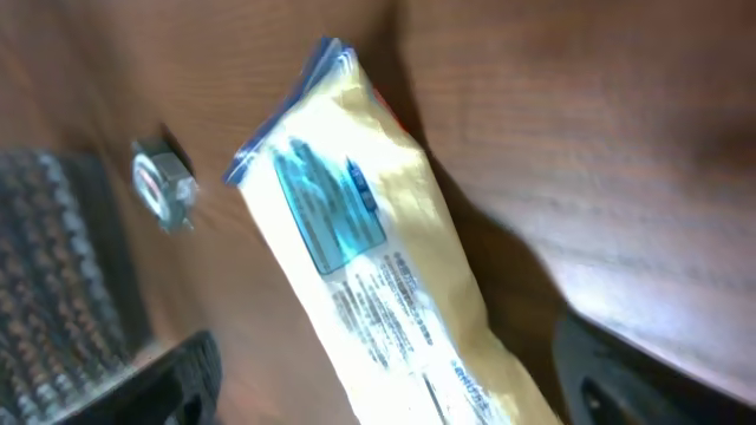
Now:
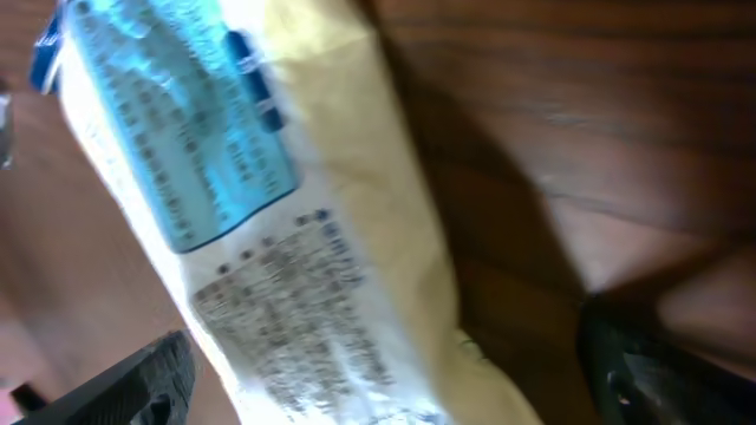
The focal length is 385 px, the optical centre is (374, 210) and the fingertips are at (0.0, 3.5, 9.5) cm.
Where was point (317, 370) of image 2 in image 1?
[395, 337]
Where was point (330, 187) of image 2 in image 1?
[401, 240]
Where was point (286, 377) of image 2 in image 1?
[378, 342]
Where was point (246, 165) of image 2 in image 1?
[355, 229]
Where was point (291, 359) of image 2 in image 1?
[381, 332]
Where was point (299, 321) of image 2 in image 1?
[385, 310]
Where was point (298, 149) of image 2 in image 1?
[383, 221]
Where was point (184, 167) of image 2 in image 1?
[323, 229]
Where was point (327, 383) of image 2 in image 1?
[401, 344]
